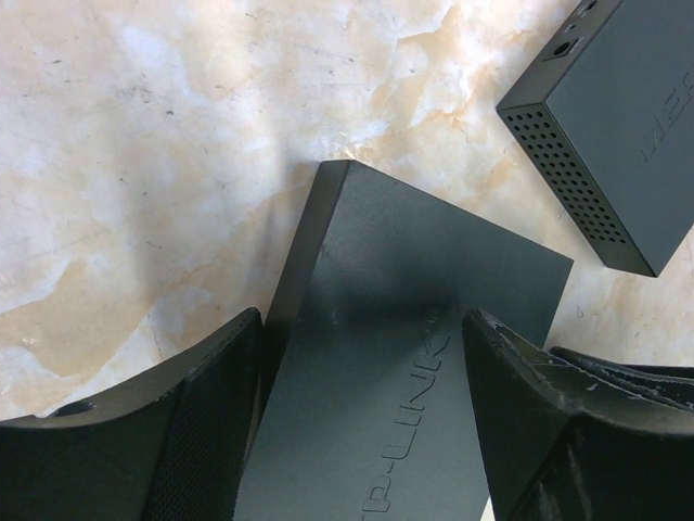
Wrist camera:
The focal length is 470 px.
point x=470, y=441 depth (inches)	7
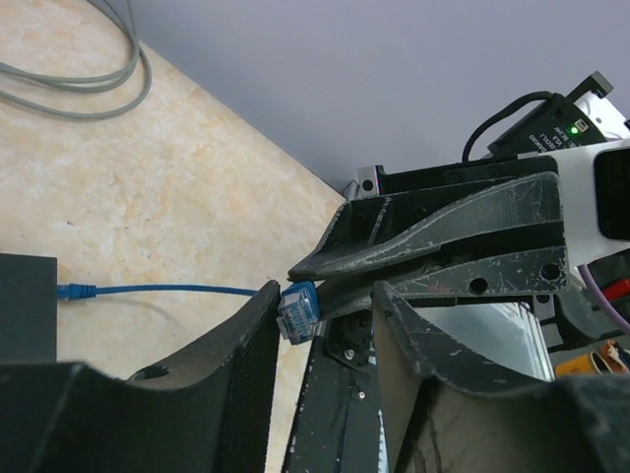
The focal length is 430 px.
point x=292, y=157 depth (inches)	33
